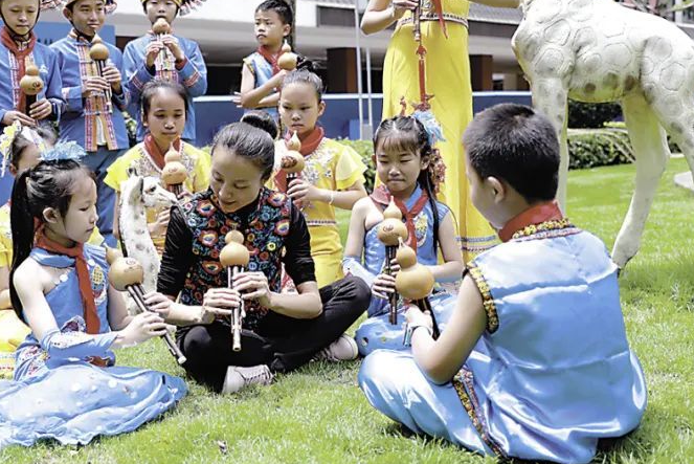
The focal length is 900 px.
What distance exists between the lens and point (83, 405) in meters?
3.25

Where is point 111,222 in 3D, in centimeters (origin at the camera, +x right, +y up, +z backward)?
(-147, 6, -549)

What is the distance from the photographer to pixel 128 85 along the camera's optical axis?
5794 millimetres

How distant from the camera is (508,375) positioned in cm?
282

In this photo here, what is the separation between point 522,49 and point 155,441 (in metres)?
2.83

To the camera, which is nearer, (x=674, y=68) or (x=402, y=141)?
(x=402, y=141)

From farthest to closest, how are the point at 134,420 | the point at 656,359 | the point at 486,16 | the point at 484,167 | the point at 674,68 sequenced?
the point at 486,16
the point at 674,68
the point at 656,359
the point at 134,420
the point at 484,167

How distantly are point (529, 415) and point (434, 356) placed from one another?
1.08ft

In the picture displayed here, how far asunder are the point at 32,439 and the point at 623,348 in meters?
2.00

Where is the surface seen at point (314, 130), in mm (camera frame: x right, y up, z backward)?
(-172, 535, -4712)

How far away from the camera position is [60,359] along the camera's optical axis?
3.33 meters

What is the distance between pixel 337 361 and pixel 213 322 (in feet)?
2.34

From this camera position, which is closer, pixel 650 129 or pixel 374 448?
pixel 374 448

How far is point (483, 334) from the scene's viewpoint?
281 centimetres

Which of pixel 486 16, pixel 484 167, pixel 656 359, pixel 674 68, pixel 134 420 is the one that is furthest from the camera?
pixel 486 16

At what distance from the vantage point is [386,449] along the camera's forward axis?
2.98 metres

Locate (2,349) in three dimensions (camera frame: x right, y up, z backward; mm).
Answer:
(-1720, -589, -4388)

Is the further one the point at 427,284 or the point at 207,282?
the point at 207,282

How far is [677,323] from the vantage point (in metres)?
4.42

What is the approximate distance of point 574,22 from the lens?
468 cm

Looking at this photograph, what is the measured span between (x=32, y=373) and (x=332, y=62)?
1747cm

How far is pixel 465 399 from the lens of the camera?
9.65 ft

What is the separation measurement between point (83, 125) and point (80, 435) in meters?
2.74
